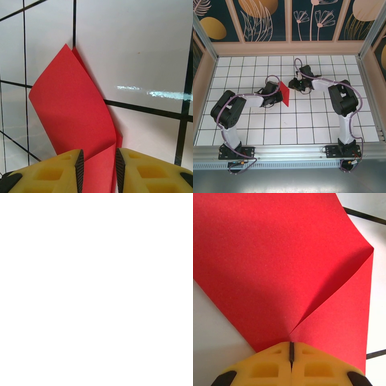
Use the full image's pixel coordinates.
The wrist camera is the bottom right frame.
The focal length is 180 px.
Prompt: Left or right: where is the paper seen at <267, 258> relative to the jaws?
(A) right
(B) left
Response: B

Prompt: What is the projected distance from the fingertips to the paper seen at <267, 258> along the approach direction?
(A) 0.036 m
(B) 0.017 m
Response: B

